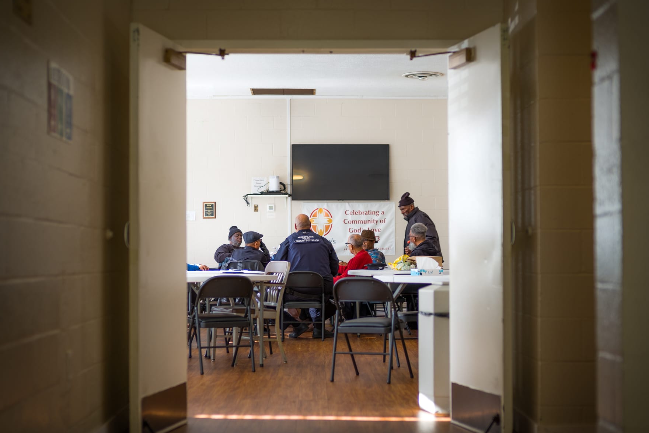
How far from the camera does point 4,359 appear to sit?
2081mm

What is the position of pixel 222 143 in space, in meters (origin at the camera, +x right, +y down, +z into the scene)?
(-1.43, -1.02, 8.96)

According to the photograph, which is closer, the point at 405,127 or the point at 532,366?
the point at 532,366

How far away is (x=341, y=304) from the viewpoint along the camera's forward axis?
283 inches

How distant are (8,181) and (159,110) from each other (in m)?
1.30

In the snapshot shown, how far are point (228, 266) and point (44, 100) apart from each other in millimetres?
4834

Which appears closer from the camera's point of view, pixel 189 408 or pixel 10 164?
pixel 10 164

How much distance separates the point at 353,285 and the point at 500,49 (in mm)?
2138

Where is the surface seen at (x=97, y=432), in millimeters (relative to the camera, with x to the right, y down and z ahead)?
(-1056, 1007, 2980)

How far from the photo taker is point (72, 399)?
2.70 meters

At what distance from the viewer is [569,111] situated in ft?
10.3

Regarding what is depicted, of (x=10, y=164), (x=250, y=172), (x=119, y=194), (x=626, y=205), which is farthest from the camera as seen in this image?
(x=250, y=172)

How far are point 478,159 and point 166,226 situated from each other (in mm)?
1675

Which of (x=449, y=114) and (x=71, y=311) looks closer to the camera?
(x=71, y=311)

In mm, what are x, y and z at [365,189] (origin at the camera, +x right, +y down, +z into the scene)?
(572, -380, 8919)

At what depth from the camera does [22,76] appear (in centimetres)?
225

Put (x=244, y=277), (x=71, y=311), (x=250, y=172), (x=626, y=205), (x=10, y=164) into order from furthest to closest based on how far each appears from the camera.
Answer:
(x=250, y=172)
(x=244, y=277)
(x=71, y=311)
(x=10, y=164)
(x=626, y=205)

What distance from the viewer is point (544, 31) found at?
3152mm

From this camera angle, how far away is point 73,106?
2765 mm

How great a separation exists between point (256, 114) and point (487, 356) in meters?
6.40

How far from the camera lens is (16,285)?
2184mm

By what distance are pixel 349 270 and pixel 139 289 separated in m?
3.71

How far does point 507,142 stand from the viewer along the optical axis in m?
3.11
